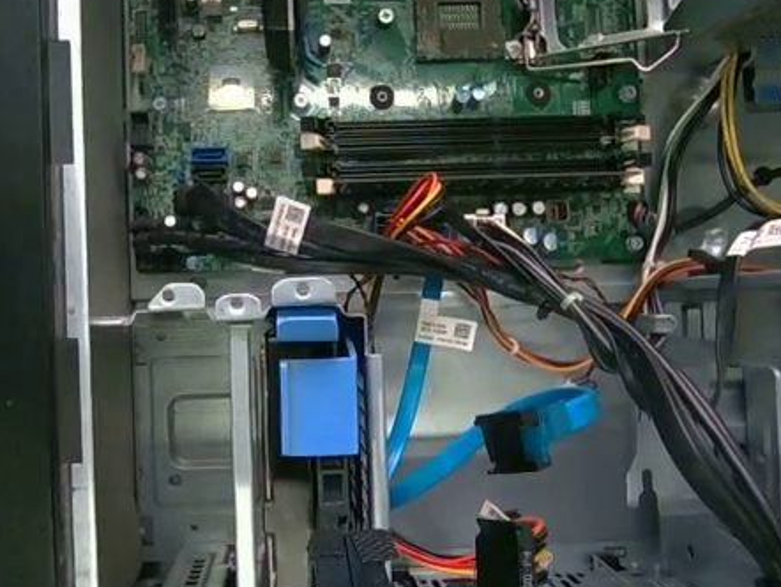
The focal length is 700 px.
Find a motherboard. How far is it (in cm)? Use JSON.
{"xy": [350, 27], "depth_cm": 33.4}
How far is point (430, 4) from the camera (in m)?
0.333
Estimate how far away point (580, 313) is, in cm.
26.3
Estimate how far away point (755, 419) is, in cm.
32.8
